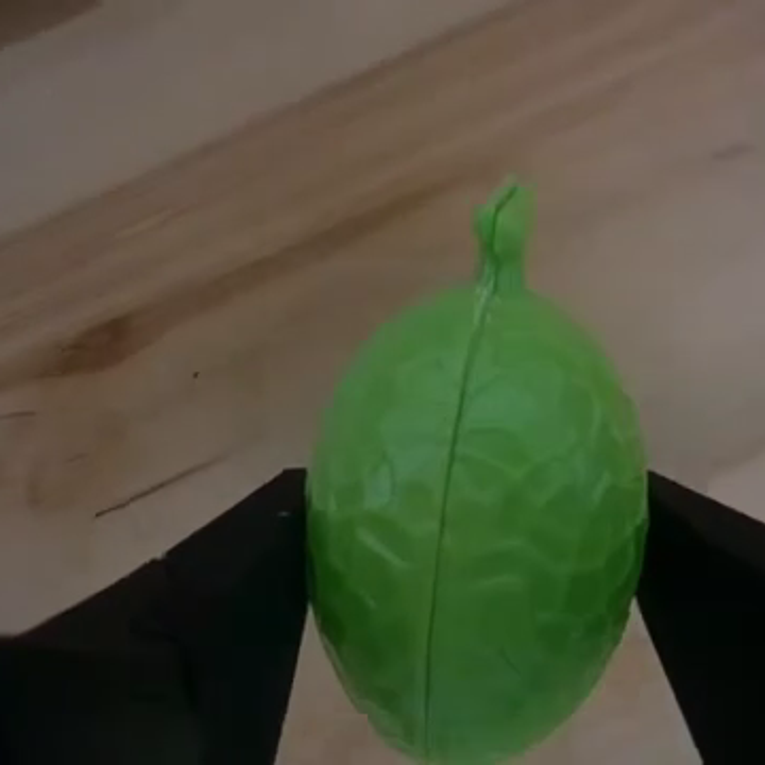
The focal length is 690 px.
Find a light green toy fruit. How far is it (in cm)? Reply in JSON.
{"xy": [479, 564], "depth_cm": 8.0}
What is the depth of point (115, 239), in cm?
11.6
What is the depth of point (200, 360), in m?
0.12
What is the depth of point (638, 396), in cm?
12.7
